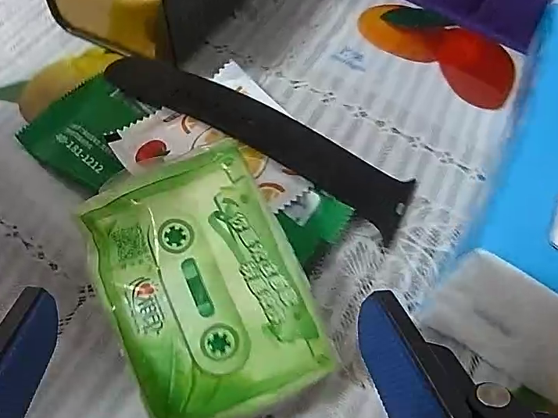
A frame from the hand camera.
The light green tissue pack: how wide (cm)?
~5.2 cm
How far away does the light green tissue pack sit from the point where this was shot (cm)?
~12.5 cm
